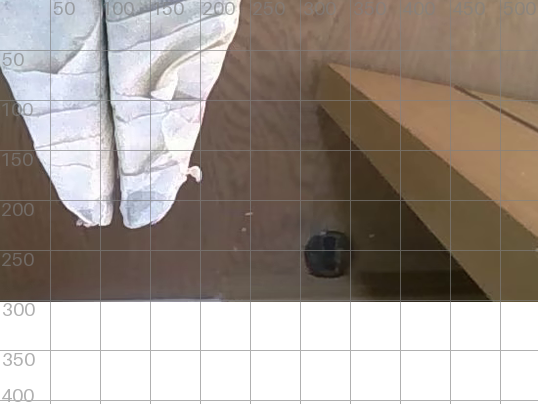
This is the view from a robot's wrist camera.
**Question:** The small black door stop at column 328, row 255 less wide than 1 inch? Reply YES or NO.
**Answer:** NO.

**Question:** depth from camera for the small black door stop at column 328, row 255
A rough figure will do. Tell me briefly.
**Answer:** 32 inches or so.

